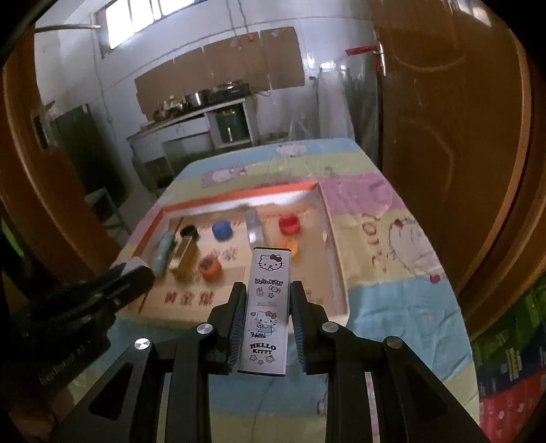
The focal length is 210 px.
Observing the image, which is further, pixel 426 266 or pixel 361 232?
pixel 361 232

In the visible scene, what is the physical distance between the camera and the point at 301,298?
10.2 cm

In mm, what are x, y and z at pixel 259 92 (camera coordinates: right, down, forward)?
(-90, -1336, 1681)

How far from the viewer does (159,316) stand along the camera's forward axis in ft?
0.757

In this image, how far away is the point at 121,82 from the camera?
4.973ft

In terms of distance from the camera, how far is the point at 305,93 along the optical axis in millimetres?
1672

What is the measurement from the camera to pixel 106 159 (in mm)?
2009

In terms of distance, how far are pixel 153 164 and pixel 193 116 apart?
26.89 inches

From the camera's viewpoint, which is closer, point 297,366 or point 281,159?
point 297,366

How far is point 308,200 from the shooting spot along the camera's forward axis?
0.338m

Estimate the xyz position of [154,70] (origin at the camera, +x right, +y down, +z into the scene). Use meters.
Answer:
(-1.228, -1.753, 1.489)

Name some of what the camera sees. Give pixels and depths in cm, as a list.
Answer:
- cartoon-print tabletop [392,300]: 19.2 cm
- white Hello Kitty box [268,307]: 11.1 cm

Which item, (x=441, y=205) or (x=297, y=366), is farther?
(x=441, y=205)

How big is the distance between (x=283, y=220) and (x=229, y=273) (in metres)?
0.106

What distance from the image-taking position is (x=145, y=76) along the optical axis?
152.6 cm

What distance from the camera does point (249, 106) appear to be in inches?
59.83

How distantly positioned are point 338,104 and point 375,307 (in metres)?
1.363

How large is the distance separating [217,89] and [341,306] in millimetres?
1773
